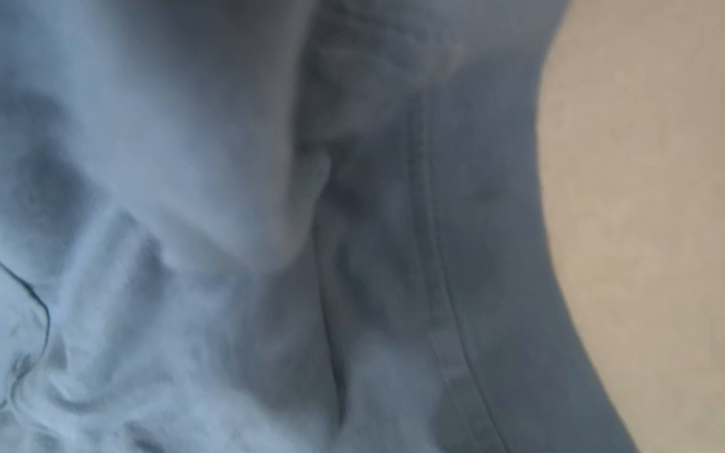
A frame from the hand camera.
Which sits closer to the camera, the point at x=658, y=96 or the point at x=0, y=313, in this frame?
point at x=658, y=96
Please report the distance between the lens and the point at x=670, y=369. Measure in centimeters. No need to be exact.
10
Tell me how far into the scene the point at x=523, y=94 sits, measured from the camera. Measure in centimeters. No need to be exact.
11
What's the distance to the point at x=589, y=127 from the camera position in centimeters? No need to be exact.
11
What's the camera's distance to the point at x=174, y=389 in centimeters? No need to be exact.
12
Can you tell how far the point at x=585, y=137 is from the camera in centimeters? No need to be exact.
11
How far does the point at x=658, y=96 sit from the point at x=0, y=313 in centimeters? No need to be exact.
22
